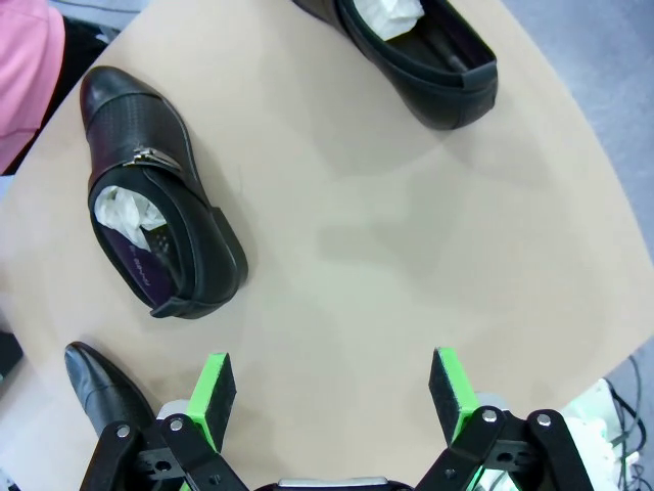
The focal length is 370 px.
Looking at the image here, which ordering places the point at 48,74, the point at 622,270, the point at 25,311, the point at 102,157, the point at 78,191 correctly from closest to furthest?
the point at 102,157
the point at 622,270
the point at 78,191
the point at 25,311
the point at 48,74

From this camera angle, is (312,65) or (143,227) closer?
(143,227)

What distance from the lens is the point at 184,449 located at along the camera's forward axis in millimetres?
78

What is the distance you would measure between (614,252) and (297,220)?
295 millimetres

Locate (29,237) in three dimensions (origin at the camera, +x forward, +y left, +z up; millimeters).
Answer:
(364, 384, 13)

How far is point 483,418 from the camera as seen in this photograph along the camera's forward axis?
8.6cm

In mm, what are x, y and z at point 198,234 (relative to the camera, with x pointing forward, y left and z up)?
(254, 93, 10)

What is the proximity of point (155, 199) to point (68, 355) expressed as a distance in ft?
0.877

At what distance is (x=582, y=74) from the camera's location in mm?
1005

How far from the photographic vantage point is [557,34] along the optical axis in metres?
1.001

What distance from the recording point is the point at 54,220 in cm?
35.2

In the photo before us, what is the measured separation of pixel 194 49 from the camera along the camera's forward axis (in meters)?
0.300

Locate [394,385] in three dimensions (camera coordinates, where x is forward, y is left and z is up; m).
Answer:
(0.322, -0.060, -0.125)

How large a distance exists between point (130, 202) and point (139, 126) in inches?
2.56

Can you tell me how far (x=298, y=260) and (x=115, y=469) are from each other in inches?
9.99

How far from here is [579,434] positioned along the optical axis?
15.21 inches

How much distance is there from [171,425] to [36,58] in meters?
0.641

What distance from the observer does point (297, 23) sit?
0.930 feet

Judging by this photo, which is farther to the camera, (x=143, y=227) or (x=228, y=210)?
(x=228, y=210)

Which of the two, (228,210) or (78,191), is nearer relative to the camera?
(228,210)

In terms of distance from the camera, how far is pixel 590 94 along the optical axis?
3.320 ft

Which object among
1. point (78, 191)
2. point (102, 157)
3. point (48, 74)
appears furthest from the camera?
point (48, 74)

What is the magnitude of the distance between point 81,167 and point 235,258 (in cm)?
22.2
